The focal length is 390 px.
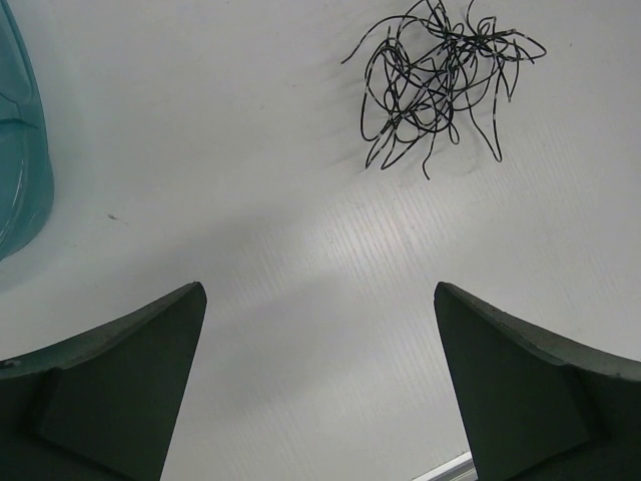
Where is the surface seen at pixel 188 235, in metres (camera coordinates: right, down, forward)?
(-0.089, -0.012, 0.290)

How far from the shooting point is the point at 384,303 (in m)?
0.30

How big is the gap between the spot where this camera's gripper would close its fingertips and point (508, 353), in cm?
7.7

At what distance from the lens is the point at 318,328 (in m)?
0.29

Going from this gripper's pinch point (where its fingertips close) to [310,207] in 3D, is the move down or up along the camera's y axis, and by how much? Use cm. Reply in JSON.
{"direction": "up", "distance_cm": 5.0}

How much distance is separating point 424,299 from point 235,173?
172mm

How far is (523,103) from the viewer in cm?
30.4

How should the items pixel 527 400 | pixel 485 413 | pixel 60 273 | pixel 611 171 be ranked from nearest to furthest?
pixel 527 400, pixel 485 413, pixel 60 273, pixel 611 171

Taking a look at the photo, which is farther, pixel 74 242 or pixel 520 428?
pixel 74 242

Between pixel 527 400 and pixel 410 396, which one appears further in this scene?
pixel 410 396

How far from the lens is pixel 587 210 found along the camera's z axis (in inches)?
12.03

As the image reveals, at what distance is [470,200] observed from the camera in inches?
11.85

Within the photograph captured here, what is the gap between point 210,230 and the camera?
0.29 meters

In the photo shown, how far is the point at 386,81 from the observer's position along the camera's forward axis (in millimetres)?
299

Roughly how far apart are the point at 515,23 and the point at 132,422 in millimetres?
373

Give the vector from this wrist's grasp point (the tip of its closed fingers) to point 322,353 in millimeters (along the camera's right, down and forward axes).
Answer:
(11, 59, 145)

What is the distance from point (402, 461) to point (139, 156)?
30.4 cm

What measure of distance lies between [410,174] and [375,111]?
0.06 m

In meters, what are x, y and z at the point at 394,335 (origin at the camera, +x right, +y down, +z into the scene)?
(0.064, 0.064, 0.297)

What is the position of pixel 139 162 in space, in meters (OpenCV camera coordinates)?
(-0.125, -0.066, 0.289)

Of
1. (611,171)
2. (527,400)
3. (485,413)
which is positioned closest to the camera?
(527,400)

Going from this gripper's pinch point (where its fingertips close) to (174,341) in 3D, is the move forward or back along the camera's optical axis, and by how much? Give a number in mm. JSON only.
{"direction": "back", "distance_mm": 28}

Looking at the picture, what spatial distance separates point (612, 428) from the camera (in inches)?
2.25

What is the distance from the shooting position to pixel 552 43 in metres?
0.31

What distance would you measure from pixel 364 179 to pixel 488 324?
8.27 inches

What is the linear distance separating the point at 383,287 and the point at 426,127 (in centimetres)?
12.9
